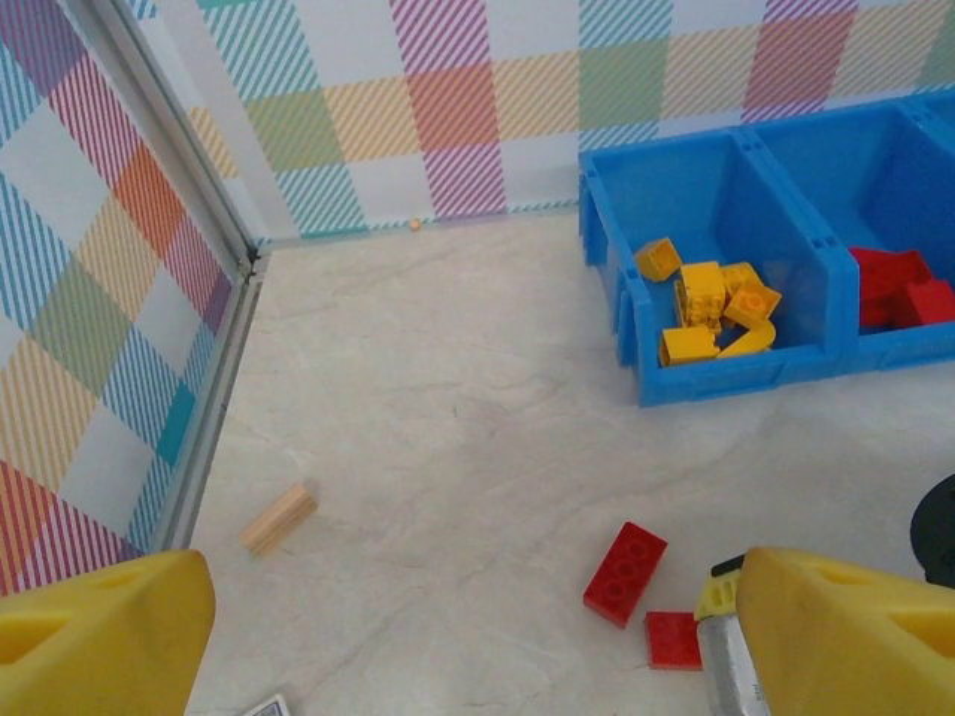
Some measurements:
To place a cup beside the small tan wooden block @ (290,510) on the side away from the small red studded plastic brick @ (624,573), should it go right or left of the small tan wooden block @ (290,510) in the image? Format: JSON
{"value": "left"}

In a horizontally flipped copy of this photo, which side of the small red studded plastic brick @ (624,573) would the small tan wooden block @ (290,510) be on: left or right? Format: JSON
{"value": "right"}

